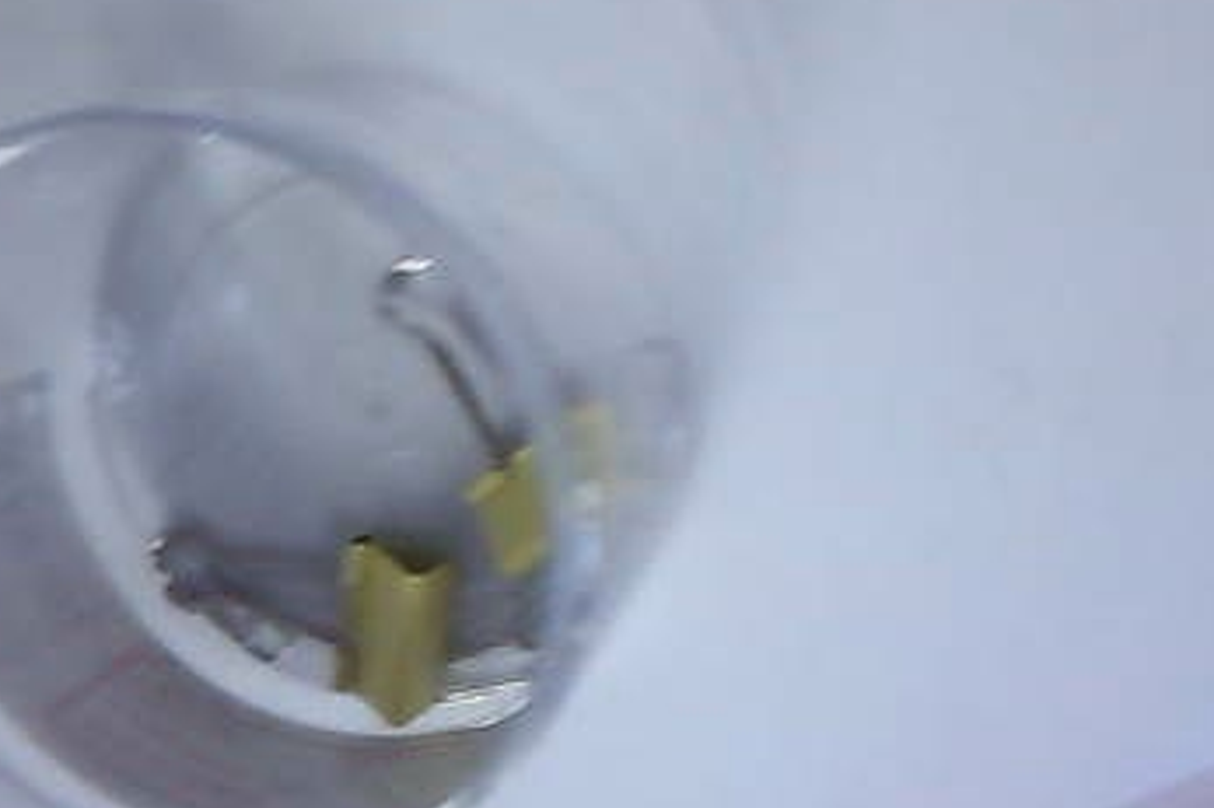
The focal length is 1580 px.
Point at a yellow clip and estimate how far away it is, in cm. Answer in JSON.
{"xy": [393, 606], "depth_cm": 24.0}
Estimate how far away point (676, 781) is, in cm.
24.6
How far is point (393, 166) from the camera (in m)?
0.239
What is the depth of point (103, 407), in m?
0.257
